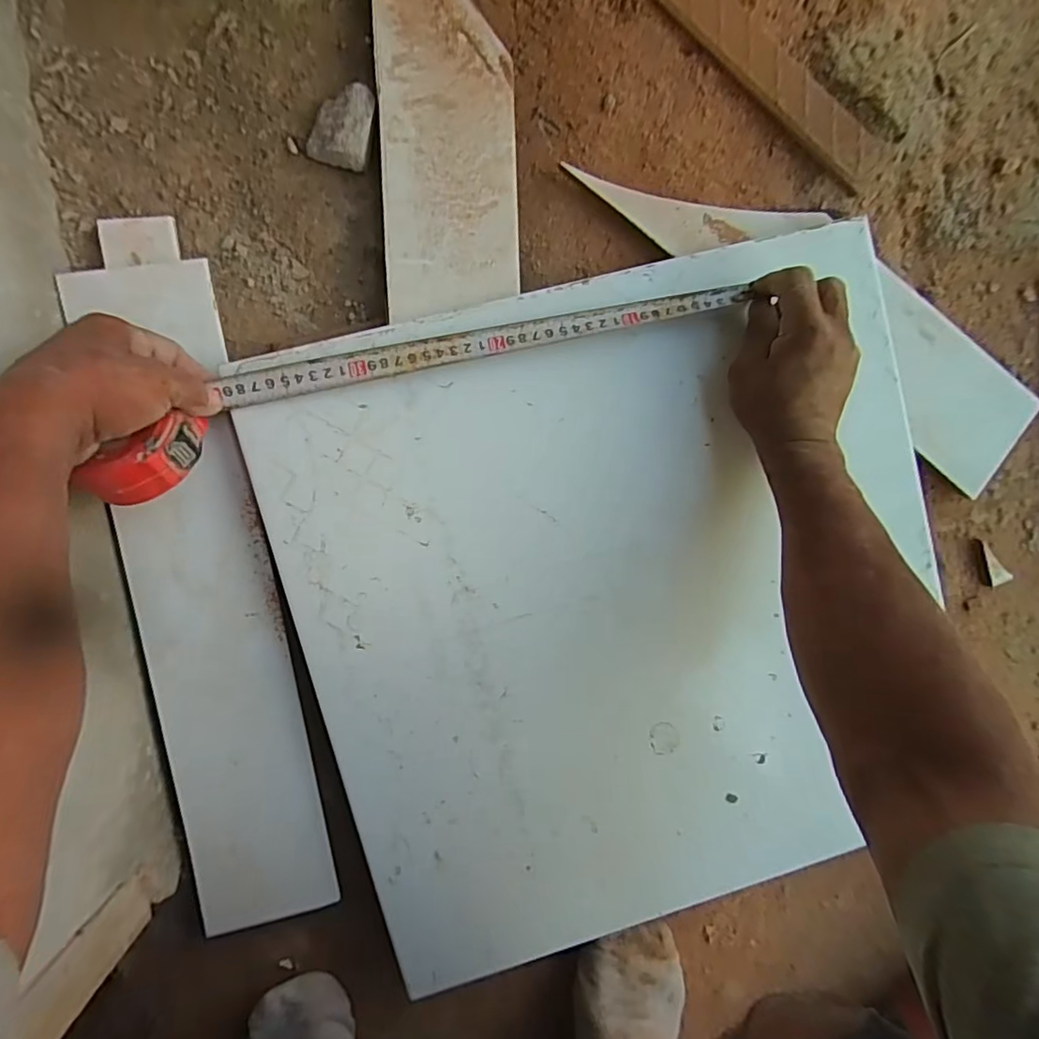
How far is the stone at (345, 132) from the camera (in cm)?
40.5
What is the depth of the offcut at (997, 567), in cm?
48.3
